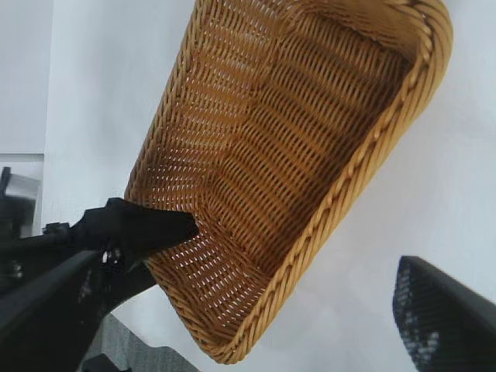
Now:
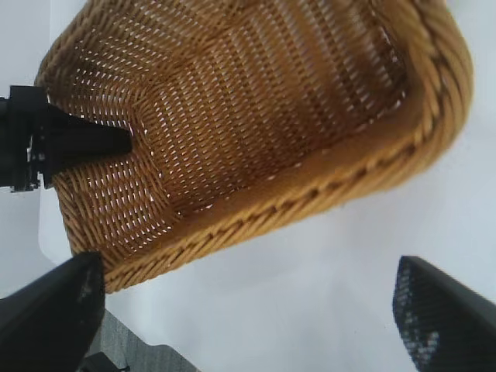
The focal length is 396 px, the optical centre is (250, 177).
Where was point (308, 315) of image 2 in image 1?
[309, 317]
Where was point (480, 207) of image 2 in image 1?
[480, 210]
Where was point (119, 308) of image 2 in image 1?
[122, 311]
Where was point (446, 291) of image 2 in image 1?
on the gripper
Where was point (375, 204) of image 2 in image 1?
[376, 208]
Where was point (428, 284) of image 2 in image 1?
on the gripper
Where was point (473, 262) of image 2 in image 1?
[474, 265]
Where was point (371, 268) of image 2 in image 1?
[373, 271]
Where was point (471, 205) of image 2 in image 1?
[472, 208]
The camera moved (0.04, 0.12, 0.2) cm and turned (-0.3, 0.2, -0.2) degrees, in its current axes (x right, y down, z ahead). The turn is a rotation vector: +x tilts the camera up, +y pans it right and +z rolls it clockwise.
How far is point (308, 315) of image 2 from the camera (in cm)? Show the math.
Same point in image 1: (309, 317)
Lens distortion: small
With the camera's turn undone = (309, 317) rotated by (0.3, -0.2, 0.2) degrees = (307, 315)
Disparity in x = 307 - 308 = -1 px, too small to triangulate
Depth ≈ 34.3 cm
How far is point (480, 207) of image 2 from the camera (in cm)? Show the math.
Same point in image 1: (480, 210)
Lens distortion: small
With the camera's turn undone = (480, 210) rotated by (0.3, -0.2, 0.2) degrees = (478, 209)
Disparity in x = 478 - 480 = -2 px, too small to triangulate
Depth ≈ 25.7 cm
